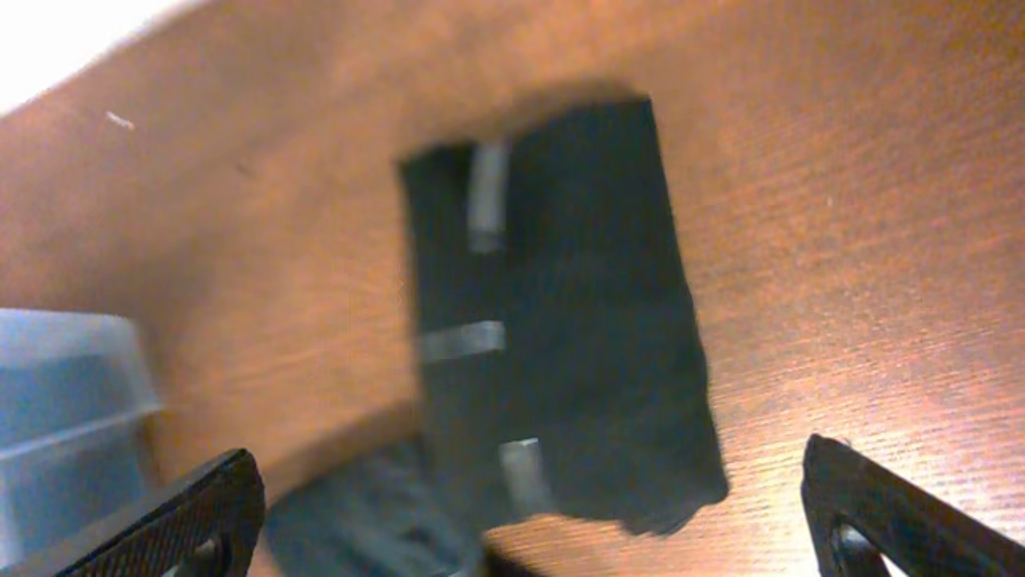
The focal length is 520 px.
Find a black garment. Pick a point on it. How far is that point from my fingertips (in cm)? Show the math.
Where the fingertips would meet: at (506, 477), depth ≈ 9.5 cm
Black garment: at (593, 385), depth ≈ 20.6 cm
Forward = object depth − fingertip depth = 20.6 − 9.5 = 11.1 cm
Right of the fingertips ≈ 3.4 cm
Down from the fingertips ≈ 0.4 cm
Distance = √(forward² + right² + down²) = √(11.1² + 3.4² + 0.4²) = 11.6 cm
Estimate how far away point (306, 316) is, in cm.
30.1
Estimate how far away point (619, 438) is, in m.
0.20
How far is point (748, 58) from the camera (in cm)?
24.2
